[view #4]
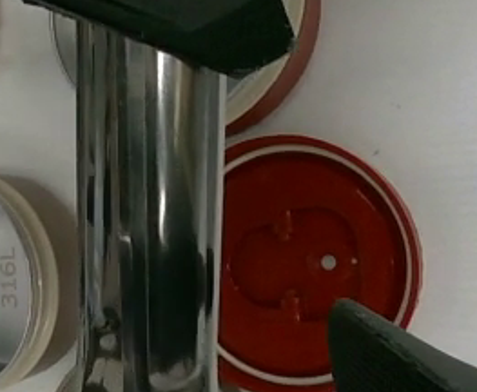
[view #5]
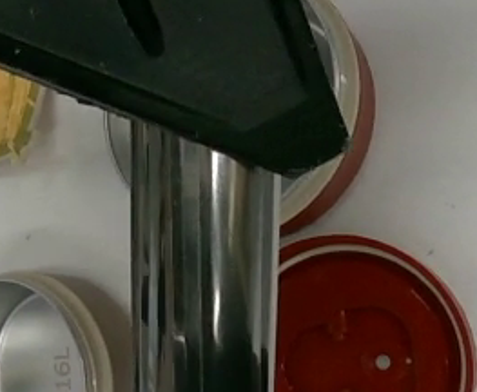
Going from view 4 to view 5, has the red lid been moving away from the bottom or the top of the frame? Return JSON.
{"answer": "the top"}

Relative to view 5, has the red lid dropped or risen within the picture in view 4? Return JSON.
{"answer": "risen"}

